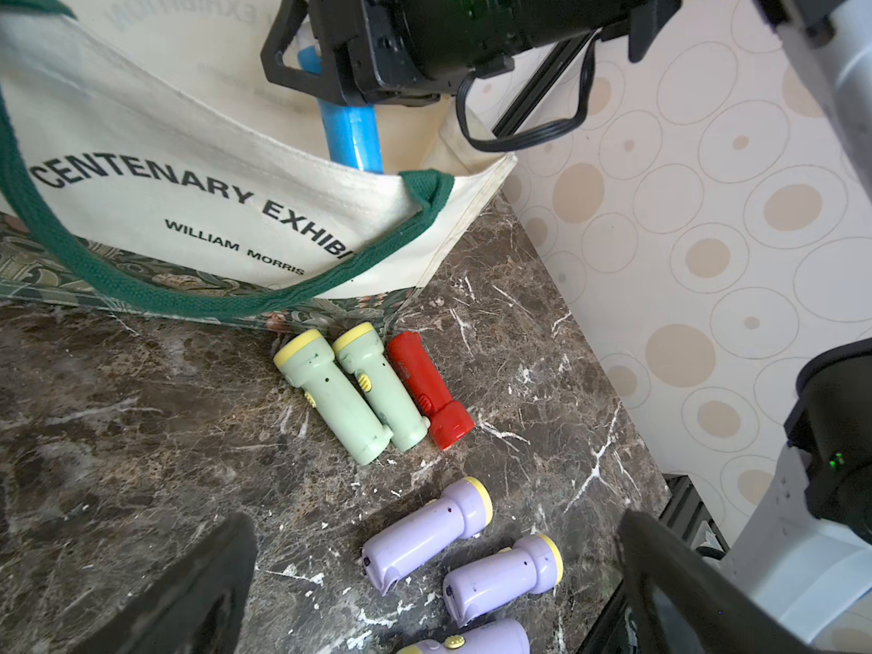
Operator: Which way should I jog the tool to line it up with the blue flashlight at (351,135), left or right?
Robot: Left.
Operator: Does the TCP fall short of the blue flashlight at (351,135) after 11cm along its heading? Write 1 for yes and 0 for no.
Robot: 1
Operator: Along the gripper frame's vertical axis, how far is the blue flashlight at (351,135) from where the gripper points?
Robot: 8.5cm up.
